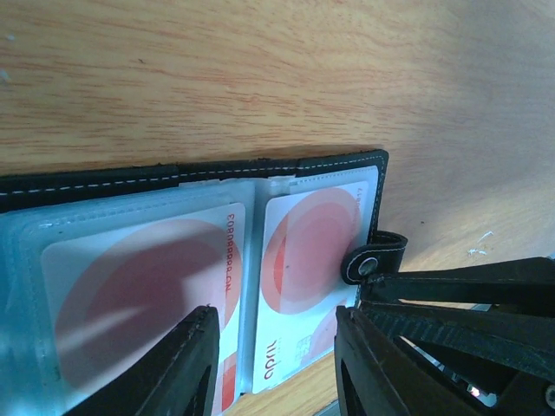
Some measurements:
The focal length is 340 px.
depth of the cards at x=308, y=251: 0.129 m
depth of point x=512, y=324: 0.110 m
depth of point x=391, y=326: 0.127 m
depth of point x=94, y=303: 0.079 m
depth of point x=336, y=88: 0.125 m
